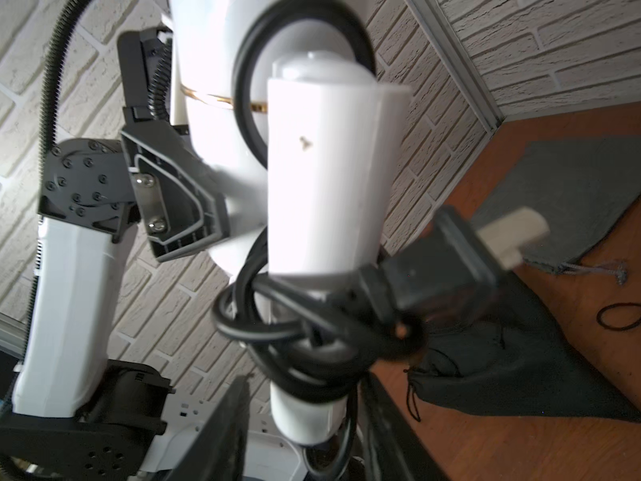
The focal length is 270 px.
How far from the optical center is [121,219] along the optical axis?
219 mm

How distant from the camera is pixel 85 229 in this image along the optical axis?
0.21m

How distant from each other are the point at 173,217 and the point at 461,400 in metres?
0.40

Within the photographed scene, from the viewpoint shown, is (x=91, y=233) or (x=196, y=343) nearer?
(x=91, y=233)

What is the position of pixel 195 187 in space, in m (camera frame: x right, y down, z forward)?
(-0.051, -0.020, 0.106)

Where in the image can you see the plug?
(455,258)

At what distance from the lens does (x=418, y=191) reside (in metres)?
0.75

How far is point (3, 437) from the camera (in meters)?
0.23

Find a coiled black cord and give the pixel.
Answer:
(310, 333)

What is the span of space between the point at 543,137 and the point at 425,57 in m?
0.31

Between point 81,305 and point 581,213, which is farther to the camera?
point 581,213

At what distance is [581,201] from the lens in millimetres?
432

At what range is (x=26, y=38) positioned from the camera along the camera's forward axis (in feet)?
1.37

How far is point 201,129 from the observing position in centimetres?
10.4

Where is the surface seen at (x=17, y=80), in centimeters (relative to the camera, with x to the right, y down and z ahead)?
(-51.7, -25.5, 42.7)

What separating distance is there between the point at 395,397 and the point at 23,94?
0.81m

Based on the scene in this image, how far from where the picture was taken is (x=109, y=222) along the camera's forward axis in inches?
8.74

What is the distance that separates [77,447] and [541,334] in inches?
19.63
